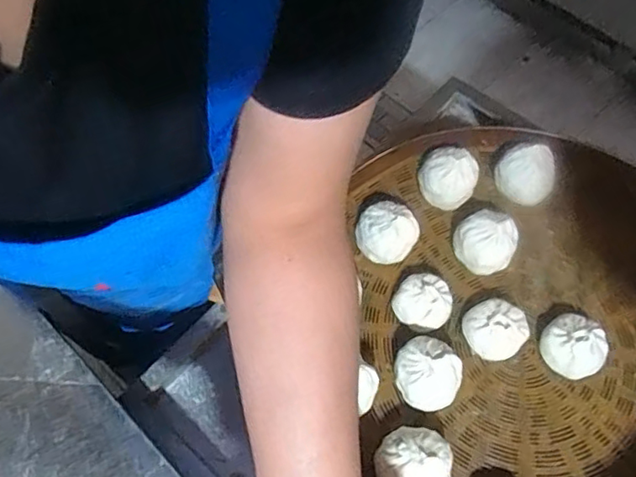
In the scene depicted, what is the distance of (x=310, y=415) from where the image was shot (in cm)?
32.9

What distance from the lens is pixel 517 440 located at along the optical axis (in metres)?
0.552

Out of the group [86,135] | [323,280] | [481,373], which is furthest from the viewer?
[481,373]

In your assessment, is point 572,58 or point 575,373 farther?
point 572,58

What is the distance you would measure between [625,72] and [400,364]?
1.440 m

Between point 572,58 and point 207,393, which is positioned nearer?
point 207,393

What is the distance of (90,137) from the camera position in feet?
0.789

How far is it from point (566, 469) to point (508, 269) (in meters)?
0.207

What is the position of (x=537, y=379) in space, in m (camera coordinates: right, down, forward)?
(0.217, 0.140, 0.583)

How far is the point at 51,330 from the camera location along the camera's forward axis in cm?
58.0

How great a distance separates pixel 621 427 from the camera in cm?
55.9

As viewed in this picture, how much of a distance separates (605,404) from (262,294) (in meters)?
0.407

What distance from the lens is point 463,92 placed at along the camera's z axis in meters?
0.810

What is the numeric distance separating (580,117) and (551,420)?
144.2cm

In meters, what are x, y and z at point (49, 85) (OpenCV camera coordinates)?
(-0.092, -0.053, 0.201)

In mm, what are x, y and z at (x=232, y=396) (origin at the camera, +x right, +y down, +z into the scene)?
(-92, 171, 630)

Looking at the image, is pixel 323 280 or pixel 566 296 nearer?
pixel 323 280

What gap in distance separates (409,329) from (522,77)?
4.631ft

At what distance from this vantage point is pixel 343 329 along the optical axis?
1.134 ft

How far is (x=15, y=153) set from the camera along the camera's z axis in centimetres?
22.5

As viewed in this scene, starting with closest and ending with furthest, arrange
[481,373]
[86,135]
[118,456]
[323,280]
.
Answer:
[86,135], [323,280], [118,456], [481,373]

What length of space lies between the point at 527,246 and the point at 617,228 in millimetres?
111

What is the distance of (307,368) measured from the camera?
0.336 meters
